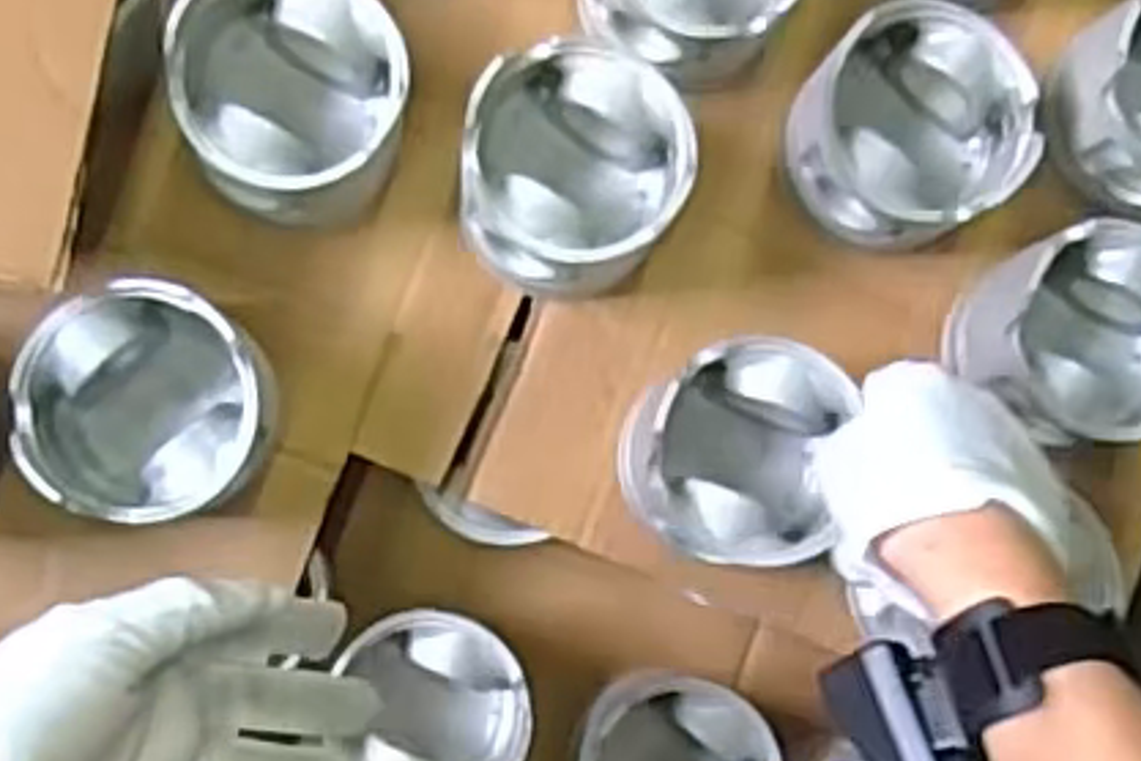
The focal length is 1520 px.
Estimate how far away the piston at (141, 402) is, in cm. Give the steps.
Endpoints: (8, 402), (275, 402)
Real span ~ 11.0 cm
Apparent span = 275 - 8 = 267 px
Distance = focal length * real span / apparent span = 1520 * 11.0 / 267 = 62.6 cm
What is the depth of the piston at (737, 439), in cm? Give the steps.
Endpoints: (627, 421), (846, 419)
Real span ~ 9.2 cm
Apparent span = sqrt((846 - 627)**2 + (421 - 419)**2) = 219 px
Distance = focal length * real span / apparent span = 1520 * 9.2 / 219 = 63.9 cm
